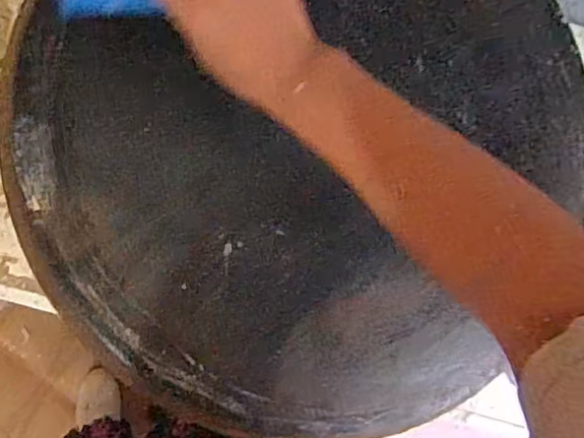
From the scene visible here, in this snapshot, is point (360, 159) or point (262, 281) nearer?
point (360, 159)

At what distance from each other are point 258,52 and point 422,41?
0.229m

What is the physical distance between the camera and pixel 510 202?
1.244 feet

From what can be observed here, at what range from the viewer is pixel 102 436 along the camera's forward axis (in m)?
1.098

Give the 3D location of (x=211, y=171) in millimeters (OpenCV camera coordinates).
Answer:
(-69, -40, 478)

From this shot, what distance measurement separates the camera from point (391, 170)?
398mm

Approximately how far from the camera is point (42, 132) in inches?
17.57

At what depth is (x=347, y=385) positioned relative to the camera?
51.5cm

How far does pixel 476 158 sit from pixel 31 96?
1.115 feet

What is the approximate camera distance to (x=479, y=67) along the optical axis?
0.571m

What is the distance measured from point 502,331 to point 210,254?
22.1 centimetres

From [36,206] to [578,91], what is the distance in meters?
0.517

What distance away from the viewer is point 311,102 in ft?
1.295

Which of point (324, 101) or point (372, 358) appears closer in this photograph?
point (324, 101)

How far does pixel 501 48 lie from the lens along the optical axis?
58.0 centimetres

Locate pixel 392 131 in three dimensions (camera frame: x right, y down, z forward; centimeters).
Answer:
(6.2, -5.7, 39.3)

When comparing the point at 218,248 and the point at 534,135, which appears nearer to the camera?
the point at 218,248

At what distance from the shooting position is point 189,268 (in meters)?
0.476

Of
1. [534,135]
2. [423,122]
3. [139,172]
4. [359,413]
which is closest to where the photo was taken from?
[423,122]

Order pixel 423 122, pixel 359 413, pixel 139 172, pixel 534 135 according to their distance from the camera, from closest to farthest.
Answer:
1. pixel 423 122
2. pixel 139 172
3. pixel 359 413
4. pixel 534 135

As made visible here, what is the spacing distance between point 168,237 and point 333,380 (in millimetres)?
188

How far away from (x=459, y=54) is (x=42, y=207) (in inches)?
15.82

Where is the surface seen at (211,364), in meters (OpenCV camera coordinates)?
(-0.069, 0.122, 0.478)
